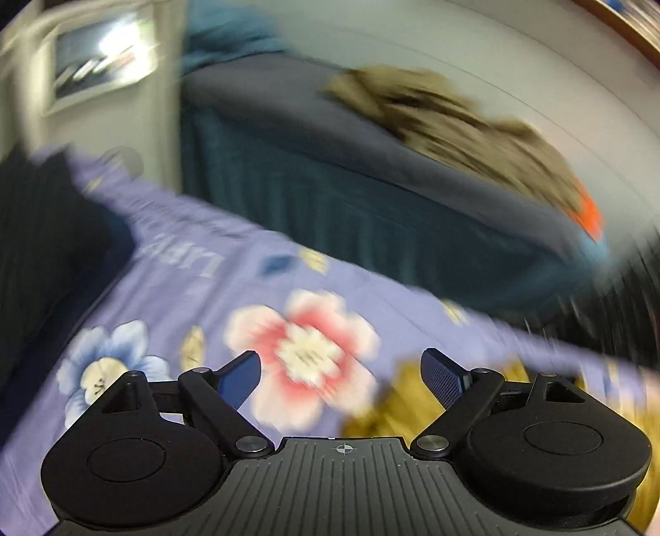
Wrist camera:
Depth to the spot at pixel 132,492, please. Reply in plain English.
It's roughly 1.4 inches from the lens.

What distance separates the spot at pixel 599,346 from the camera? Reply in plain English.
34.0 inches.

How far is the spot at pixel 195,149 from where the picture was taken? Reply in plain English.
About 38.0 inches.

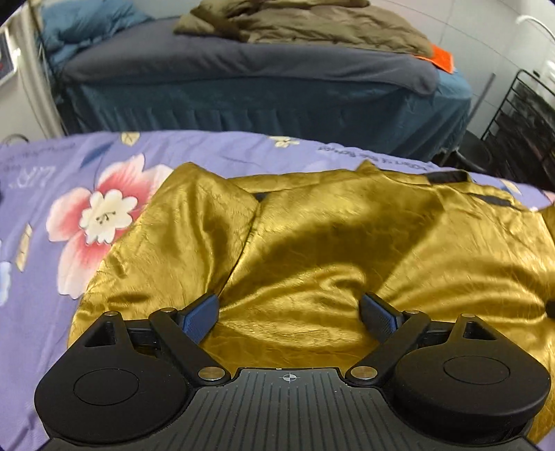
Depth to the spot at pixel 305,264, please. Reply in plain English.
It's roughly 5.6 inches from the lens.

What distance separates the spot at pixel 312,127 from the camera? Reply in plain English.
26.4 inches.

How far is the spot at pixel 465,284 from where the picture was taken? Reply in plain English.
About 5.3 inches.

